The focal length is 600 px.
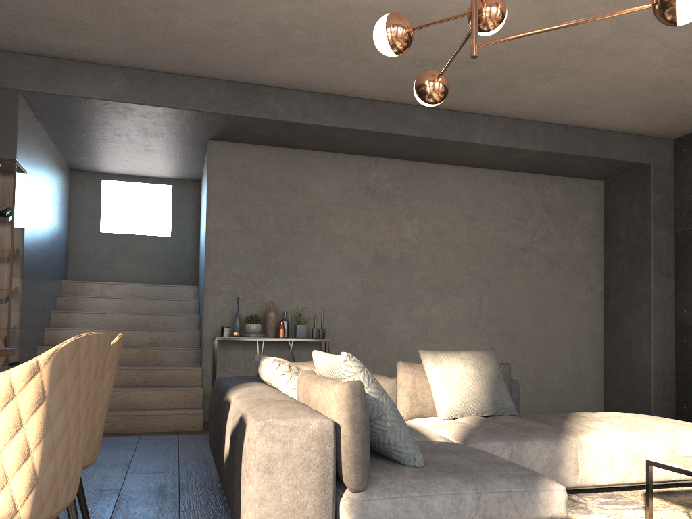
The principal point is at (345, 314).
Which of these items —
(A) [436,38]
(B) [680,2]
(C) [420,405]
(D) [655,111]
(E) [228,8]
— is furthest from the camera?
(D) [655,111]

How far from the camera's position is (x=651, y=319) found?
6.34 m

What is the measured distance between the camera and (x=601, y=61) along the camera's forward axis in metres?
4.73

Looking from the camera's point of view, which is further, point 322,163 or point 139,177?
point 139,177

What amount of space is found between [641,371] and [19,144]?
6376 millimetres

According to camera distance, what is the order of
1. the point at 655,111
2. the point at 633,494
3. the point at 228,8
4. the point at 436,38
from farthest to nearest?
the point at 655,111 → the point at 436,38 → the point at 228,8 → the point at 633,494

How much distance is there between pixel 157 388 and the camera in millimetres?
5373

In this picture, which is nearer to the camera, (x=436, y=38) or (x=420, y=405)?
(x=420, y=405)

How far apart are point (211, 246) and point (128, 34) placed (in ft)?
6.60

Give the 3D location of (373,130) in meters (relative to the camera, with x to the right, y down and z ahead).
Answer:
(0.25, -1.71, 5.55)

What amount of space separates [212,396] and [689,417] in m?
5.16

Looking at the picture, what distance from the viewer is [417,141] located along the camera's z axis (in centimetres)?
582

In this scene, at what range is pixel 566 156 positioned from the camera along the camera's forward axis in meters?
6.20

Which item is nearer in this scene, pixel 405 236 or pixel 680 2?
pixel 680 2

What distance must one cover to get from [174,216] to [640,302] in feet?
18.1

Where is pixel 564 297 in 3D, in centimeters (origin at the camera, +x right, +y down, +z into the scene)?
(253, -19, 692)

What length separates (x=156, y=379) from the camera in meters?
5.63

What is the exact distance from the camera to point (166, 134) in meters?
5.73

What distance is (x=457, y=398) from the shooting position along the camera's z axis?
352cm

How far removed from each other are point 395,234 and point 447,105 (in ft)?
4.62

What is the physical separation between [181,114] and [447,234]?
300 cm

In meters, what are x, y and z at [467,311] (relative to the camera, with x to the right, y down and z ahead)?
(1.34, -0.03, 6.57)

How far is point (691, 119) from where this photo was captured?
5.93m
